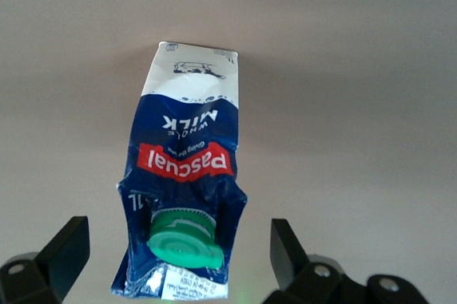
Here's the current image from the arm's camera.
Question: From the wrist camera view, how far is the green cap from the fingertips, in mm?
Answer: 34 millimetres.

